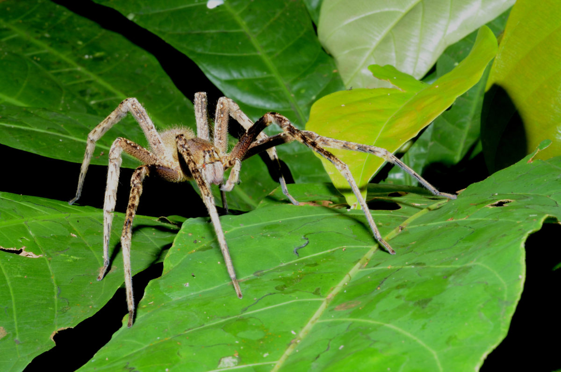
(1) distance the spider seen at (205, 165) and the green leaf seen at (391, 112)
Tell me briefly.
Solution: Looks like 0.068m.
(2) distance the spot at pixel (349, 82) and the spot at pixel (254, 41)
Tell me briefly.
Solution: Looks like 0.038m.
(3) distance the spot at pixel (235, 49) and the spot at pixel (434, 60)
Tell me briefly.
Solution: Looks like 0.072m.
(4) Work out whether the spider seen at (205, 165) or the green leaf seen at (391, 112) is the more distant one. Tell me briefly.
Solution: Probably the spider.
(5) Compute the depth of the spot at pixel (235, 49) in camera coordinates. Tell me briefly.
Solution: Depth: 0.236m.
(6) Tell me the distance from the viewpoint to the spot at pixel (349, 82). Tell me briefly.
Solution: 0.236m from the camera.
